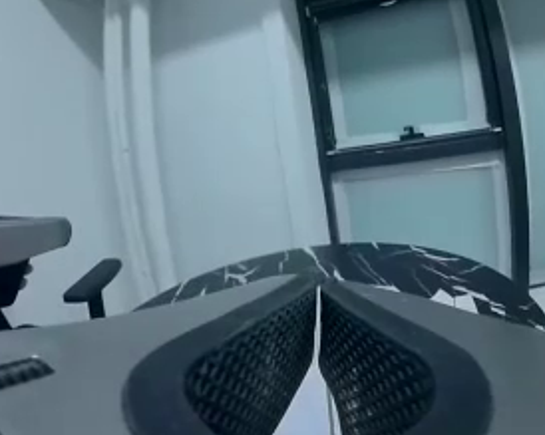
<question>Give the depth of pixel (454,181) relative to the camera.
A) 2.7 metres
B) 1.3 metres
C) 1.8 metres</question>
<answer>B)</answer>
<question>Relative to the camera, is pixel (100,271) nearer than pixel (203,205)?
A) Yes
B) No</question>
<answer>A)</answer>
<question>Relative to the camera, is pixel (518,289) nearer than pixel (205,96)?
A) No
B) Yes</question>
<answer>B)</answer>
